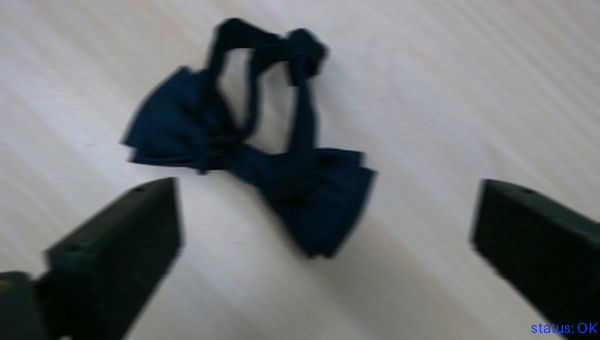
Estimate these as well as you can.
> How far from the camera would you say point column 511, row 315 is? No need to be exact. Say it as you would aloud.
One hundred fifty-nine millimetres
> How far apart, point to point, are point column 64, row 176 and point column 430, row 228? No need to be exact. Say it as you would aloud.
One hundred eighty-nine millimetres
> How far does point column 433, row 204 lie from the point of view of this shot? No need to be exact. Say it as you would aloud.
One hundred sixty millimetres
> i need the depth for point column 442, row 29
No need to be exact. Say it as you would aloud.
One hundred sixty-four millimetres
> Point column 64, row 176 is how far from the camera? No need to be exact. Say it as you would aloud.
One hundred fifty-four millimetres
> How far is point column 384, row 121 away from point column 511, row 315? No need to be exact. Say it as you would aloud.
One hundred twenty-one millimetres
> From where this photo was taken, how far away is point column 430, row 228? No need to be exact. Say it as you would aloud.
One hundred fifty-nine millimetres
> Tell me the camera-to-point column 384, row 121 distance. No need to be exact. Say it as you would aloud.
One hundred sixty millimetres
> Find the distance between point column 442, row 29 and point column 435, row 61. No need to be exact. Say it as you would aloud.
Eighteen millimetres
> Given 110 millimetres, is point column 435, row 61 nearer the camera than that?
No
